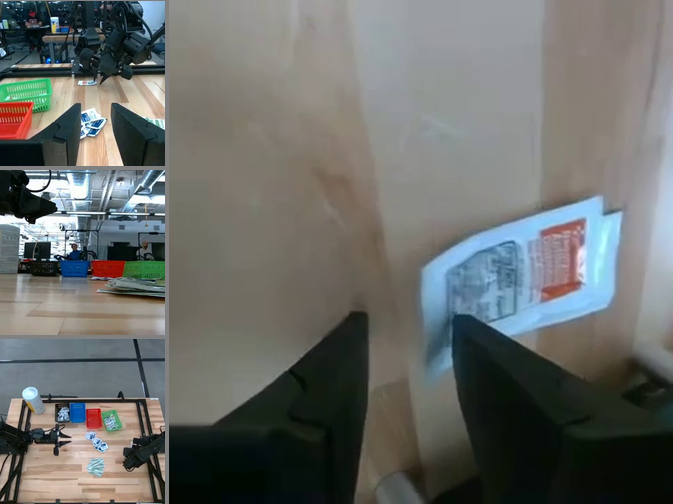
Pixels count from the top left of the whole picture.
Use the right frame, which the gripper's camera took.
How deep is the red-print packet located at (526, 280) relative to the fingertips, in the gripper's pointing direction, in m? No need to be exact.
Looks like 0.02 m.
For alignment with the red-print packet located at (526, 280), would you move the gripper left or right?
Should be right.
